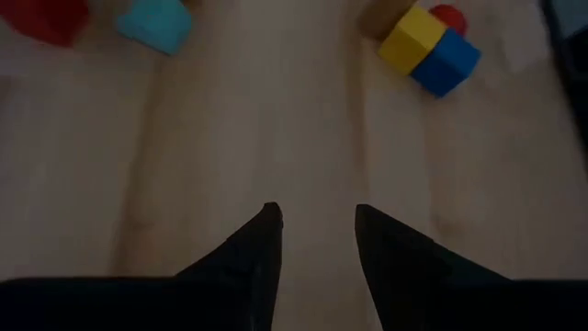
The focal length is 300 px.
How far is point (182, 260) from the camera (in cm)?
15.7
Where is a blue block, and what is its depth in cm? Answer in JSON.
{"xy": [446, 67], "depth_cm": 20.6}
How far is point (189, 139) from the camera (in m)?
0.178
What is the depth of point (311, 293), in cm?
16.6
